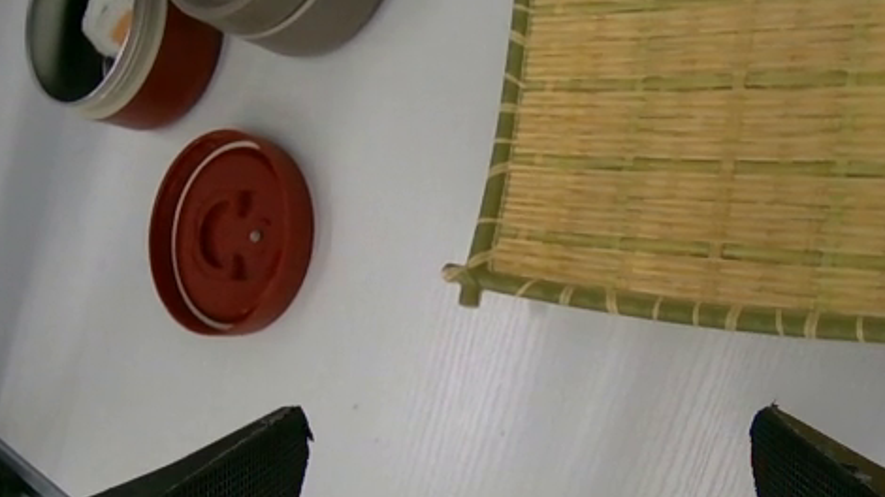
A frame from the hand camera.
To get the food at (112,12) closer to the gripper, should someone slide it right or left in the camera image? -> Right.
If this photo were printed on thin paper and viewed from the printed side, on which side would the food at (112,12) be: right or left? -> Left.
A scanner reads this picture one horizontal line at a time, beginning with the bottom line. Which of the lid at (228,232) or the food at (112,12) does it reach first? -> The lid.
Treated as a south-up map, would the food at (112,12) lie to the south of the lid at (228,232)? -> Yes.
